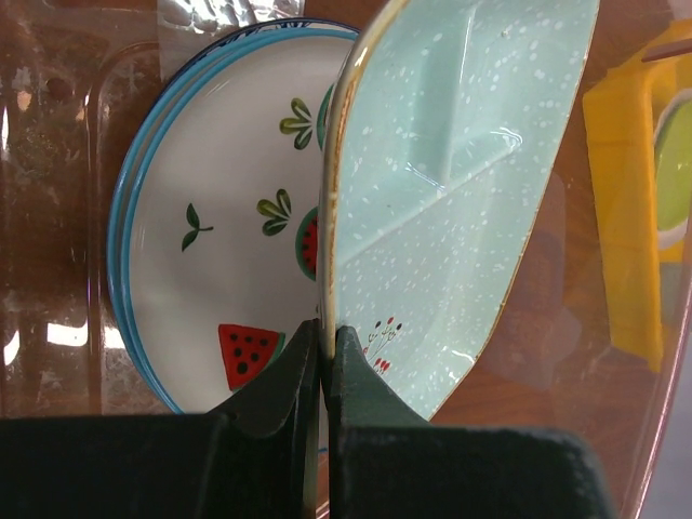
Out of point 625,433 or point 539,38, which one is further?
point 625,433

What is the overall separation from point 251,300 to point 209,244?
33mm

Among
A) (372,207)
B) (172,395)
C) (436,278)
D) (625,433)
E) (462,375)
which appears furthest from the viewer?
(625,433)

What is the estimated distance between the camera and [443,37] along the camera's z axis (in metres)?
0.125

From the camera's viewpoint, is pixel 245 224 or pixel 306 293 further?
pixel 306 293

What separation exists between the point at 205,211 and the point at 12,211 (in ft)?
0.264

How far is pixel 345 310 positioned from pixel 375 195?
0.041 m

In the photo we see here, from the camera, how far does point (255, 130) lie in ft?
0.602

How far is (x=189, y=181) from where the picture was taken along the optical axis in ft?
0.556

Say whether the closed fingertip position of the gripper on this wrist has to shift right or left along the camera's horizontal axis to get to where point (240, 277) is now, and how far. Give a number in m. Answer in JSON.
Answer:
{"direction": "left", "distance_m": 0.043}

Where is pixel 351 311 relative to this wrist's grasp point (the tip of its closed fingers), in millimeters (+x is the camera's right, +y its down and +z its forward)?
(8, -7, 1)

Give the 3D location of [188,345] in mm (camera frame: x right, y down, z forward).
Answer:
(-71, 36, 181)

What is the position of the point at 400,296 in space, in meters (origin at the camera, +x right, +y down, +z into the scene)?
(0.020, 0.014, 0.176)

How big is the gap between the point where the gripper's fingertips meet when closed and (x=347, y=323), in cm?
0.7

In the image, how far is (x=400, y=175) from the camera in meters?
0.145

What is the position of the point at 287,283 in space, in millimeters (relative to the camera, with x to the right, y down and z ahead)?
(-32, 10, 206)

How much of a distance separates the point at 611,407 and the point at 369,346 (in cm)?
59.8

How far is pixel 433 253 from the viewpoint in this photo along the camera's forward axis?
18.0 centimetres

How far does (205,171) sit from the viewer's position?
0.173 metres

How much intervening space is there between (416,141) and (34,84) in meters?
0.157

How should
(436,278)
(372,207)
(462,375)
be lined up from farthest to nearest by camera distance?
1. (462,375)
2. (436,278)
3. (372,207)

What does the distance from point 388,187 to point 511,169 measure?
0.072m

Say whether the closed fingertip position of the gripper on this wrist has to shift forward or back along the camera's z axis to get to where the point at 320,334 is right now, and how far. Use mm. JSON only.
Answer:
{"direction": "back", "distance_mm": 27}

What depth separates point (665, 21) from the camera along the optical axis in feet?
1.571

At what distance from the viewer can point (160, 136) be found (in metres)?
0.148

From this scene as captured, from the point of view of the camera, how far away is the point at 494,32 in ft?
0.455
